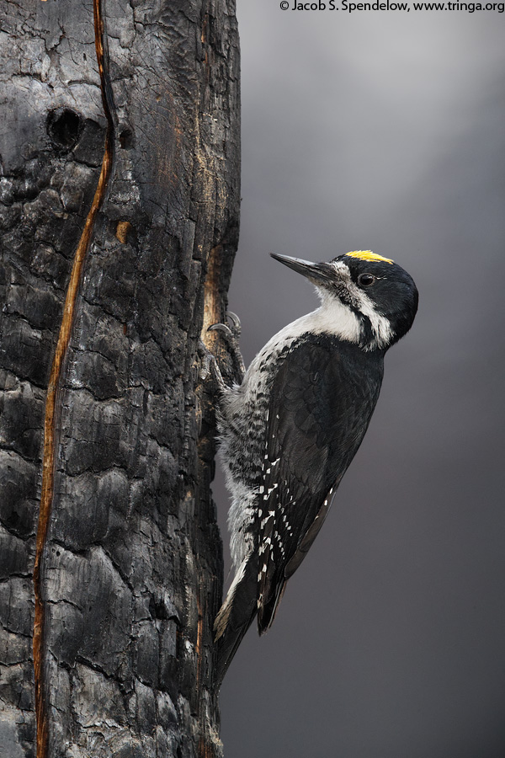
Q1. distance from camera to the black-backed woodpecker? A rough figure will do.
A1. 47 cm

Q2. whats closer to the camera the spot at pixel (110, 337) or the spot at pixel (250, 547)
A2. The spot at pixel (110, 337)

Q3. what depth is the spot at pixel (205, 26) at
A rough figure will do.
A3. 41 cm

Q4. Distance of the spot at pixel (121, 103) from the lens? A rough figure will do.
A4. 38 cm

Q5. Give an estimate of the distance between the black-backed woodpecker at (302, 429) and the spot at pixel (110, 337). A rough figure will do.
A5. 13 cm

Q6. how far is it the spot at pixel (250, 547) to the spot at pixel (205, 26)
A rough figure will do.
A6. 23 cm

